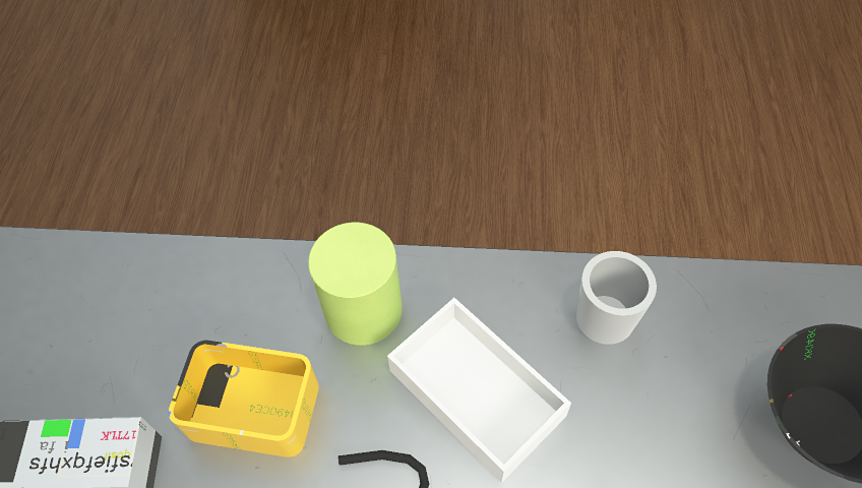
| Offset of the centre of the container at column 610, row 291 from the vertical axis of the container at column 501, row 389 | 4 inches |
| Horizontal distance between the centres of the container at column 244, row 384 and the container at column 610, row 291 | 8 inches |
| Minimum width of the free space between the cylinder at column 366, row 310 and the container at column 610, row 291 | 4 inches |
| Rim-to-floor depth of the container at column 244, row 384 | 1 inch |
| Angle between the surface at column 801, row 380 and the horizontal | 62 degrees |
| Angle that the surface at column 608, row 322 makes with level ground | 86 degrees |
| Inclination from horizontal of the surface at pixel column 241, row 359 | 90 degrees |
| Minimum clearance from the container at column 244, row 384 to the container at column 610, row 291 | 6 inches |
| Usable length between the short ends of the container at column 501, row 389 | 3 inches |
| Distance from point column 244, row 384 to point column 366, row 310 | 3 inches |
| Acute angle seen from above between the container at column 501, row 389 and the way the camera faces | 42 degrees |
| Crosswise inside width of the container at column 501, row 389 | 2 inches |
